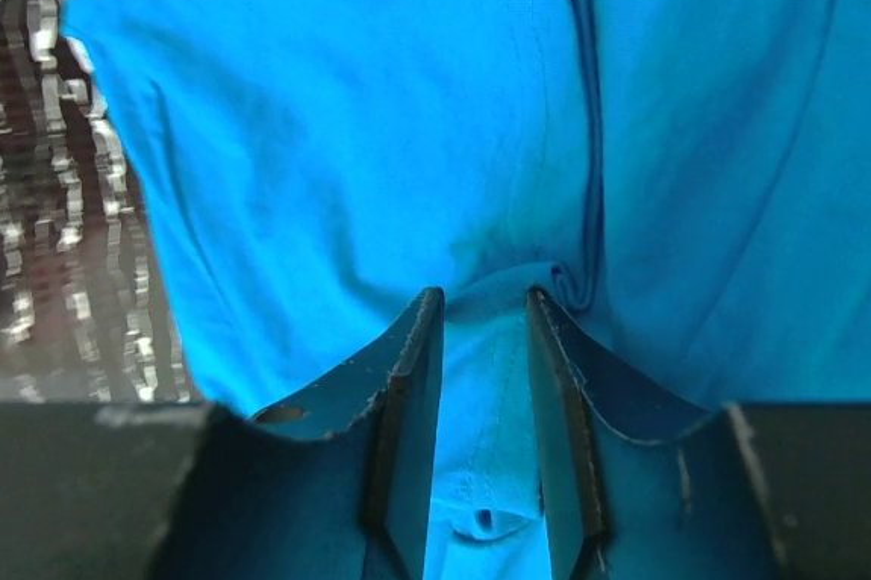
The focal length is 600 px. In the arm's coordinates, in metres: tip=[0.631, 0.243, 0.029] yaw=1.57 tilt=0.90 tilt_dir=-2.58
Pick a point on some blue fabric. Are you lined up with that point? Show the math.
Blue fabric: at (655, 87)
Spot straight below the gripper: (501, 295)
Offset right in the picture ≈ 0.038 m
Offset up in the picture ≈ 0.052 m
Picture right, in the arm's axes = (cos(yaw), sin(yaw)) = (cos(1.57), sin(1.57)) = (0.001, 1.000)
Picture up, in the arm's axes = (-sin(yaw), cos(yaw)) = (-1.000, 0.001)
Move = offset right × picture right + offset up × picture up = 0.038 × (0.001, 1.000) + 0.052 × (-1.000, 0.001) = (-0.052, 0.038) m
Goal = tip + move = (0.631, 0.243) + (-0.052, 0.038) = (0.579, 0.281) m
Length of the move = √((-0.052)² + 0.038²) = 0.064 m
Lined up (within 0.02 m)? 0.064 ≥ 0.02, so no
